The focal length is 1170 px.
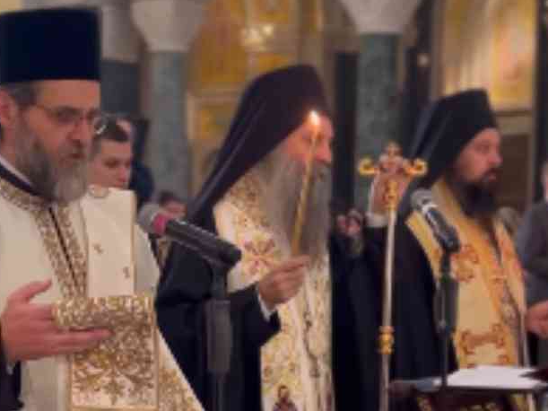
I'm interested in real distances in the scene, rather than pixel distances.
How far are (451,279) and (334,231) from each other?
1.04 meters

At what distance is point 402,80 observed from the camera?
17.3 metres

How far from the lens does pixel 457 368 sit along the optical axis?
4.19 meters

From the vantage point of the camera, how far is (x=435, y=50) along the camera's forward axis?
17489 millimetres

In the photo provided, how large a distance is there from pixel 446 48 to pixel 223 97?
12.2 ft

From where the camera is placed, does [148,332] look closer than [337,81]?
Yes

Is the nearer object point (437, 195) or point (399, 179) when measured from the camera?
point (399, 179)

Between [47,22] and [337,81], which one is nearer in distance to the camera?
[47,22]

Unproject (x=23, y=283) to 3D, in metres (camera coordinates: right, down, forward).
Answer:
(-0.50, 0.16, 2.35)

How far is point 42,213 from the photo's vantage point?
2442mm

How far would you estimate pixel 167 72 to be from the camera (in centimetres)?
1364

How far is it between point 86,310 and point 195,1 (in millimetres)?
11573

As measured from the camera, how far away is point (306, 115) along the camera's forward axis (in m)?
3.61

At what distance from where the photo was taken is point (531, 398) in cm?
443

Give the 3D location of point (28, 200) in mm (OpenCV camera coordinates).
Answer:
(-506, -10, 2417)

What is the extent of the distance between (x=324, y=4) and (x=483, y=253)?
13392 mm

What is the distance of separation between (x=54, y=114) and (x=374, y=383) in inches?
66.8

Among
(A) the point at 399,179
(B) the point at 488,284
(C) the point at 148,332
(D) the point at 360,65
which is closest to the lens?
(C) the point at 148,332

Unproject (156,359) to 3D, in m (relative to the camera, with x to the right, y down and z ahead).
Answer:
(-0.23, 0.30, 2.31)

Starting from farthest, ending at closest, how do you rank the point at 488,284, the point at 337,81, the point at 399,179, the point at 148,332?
the point at 337,81, the point at 488,284, the point at 399,179, the point at 148,332

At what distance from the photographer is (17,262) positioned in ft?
7.74

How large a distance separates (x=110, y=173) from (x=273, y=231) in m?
0.62

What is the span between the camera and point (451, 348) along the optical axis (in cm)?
424
